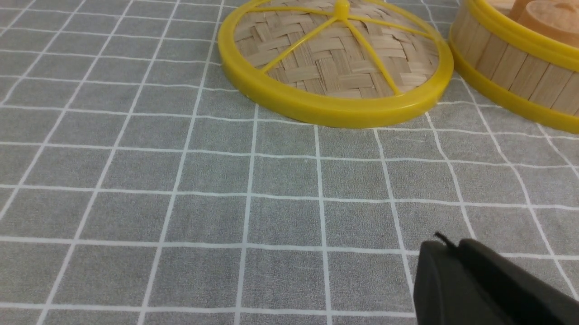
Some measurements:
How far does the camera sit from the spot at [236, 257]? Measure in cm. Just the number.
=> 23.9
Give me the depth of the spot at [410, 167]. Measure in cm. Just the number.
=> 30.3
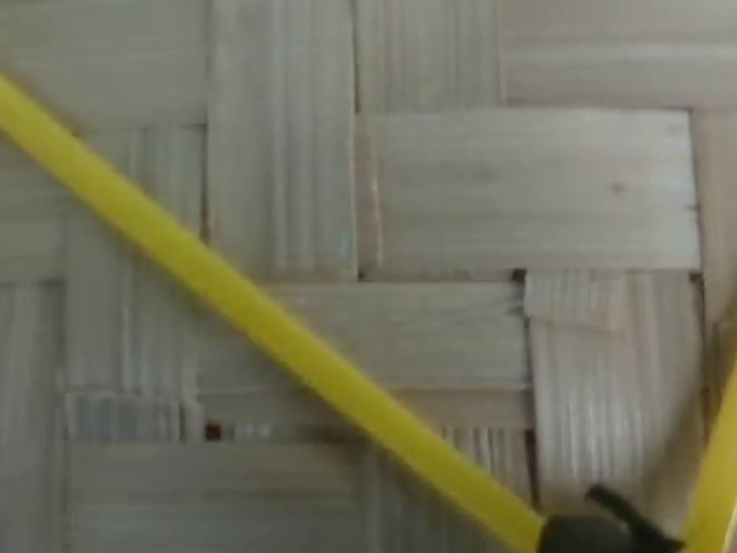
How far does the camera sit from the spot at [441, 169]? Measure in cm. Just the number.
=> 14.5
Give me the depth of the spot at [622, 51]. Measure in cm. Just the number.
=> 14.7
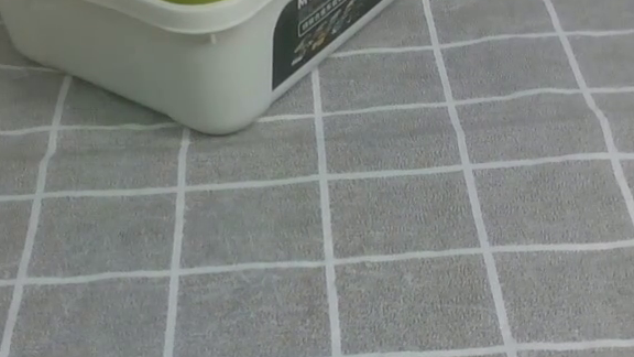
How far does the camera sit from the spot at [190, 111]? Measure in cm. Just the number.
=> 36.4
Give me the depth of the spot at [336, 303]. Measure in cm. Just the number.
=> 30.2
